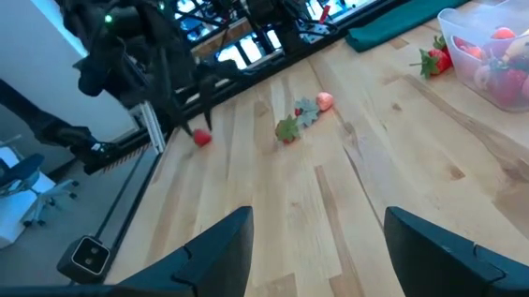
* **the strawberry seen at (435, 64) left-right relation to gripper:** right
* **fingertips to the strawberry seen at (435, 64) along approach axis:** 0.324 m
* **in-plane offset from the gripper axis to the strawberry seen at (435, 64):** right by 0.167 m and up by 0.044 m
